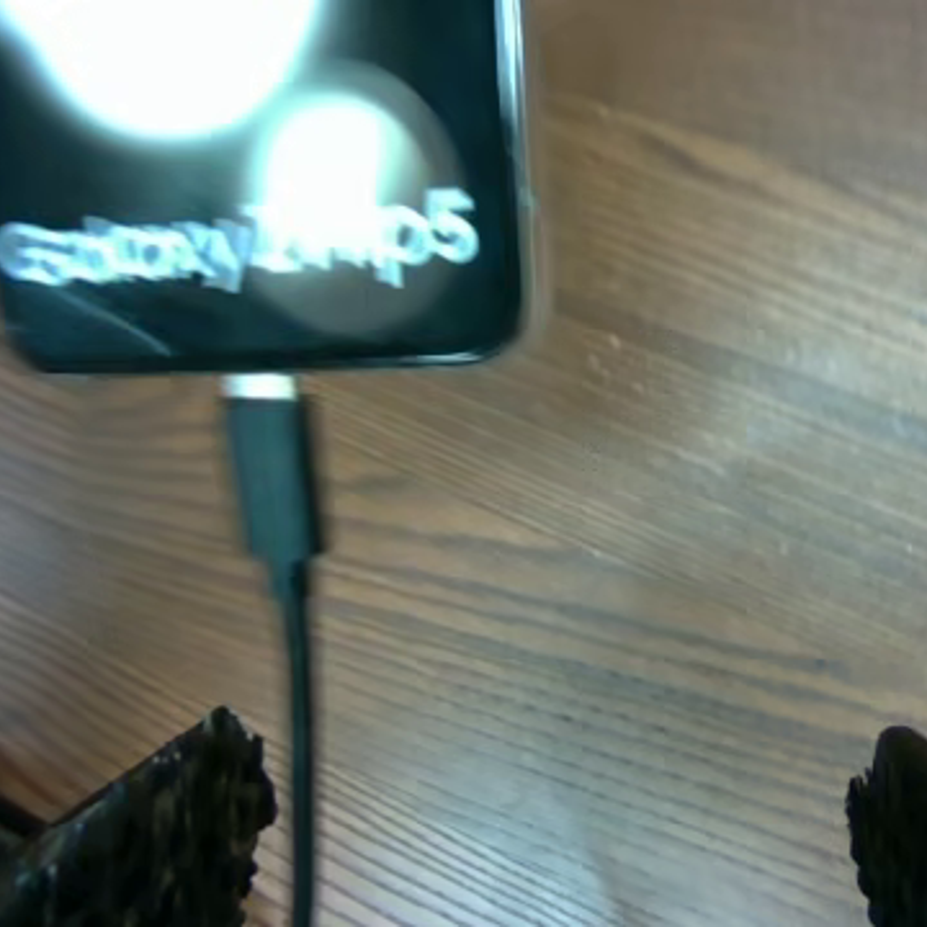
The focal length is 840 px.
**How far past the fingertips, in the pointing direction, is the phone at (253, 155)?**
About 0.019 m

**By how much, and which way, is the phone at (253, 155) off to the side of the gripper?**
0.033 m left

